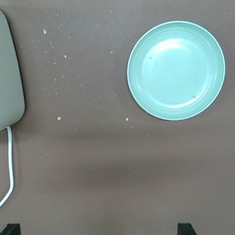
depth reading for the spot at 224,11:
540 millimeters
lens-to-spot at 233,140 distance:
591 millimeters
nearer the camera, the spot at 125,203 or the spot at 225,1:
The spot at 225,1
